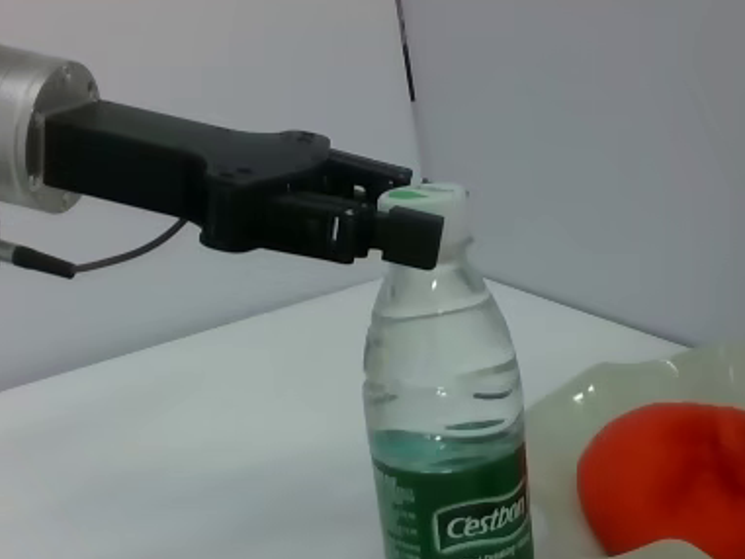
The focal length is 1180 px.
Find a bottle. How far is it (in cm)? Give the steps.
Location: (442, 399)
Edges: (370, 433), (523, 414)
Span in the image = sqrt((523 - 370)**2 + (433 - 414)**2) = 154 px
True span ~ 5.9 cm
Distance = focal length * true span / span in the image = 1180 * 5.9 / 154 = 45.2 cm
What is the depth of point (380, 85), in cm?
96.5
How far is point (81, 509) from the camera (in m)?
0.683
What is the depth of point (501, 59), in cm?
85.3
